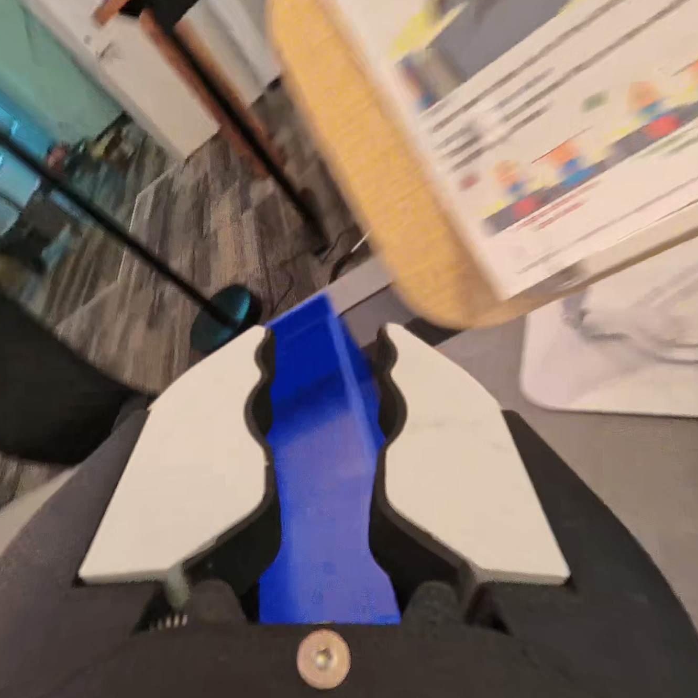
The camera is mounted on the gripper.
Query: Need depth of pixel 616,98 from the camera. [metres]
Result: 0.21 m, roughly.
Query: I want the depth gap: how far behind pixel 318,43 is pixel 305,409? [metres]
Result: The gap is 0.25 m.
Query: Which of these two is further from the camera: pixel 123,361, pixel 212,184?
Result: It would be pixel 212,184.
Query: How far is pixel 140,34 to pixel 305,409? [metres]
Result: Looks like 3.82 m.
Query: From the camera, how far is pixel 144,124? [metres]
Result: Estimated at 3.46 m.
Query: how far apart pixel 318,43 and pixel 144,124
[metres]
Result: ~4.01 m
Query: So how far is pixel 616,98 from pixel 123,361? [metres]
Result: 2.58 m or so.
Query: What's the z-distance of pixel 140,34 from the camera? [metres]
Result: Looks like 3.09 m.
